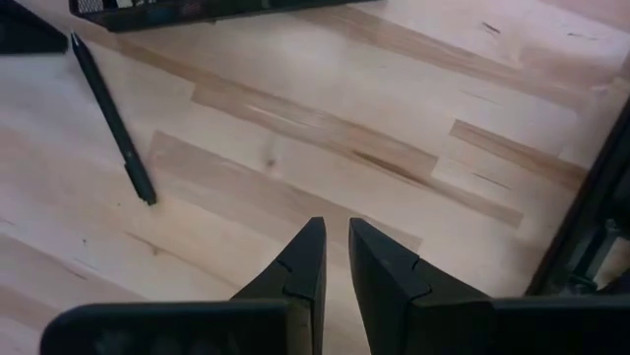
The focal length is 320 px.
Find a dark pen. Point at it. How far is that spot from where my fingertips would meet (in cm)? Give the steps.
Where the fingertips would meet: at (344, 231), depth ~ 10.9 cm
Dark pen: at (134, 167), depth ~ 24.9 cm
Forward = object depth - fingertip depth = 24.9 - 10.9 = 14.0 cm
Right of the fingertips ~ -15.0 cm
Down from the fingertips ~ -2.6 cm
Straight-line distance = sqrt(forward**2 + right**2 + down**2) = sqrt(14.0**2 + (-15.0)**2 + (-2.6)**2) = 20.7 cm
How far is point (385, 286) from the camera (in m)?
0.074
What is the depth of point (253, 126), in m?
0.239
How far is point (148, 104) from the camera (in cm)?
24.6
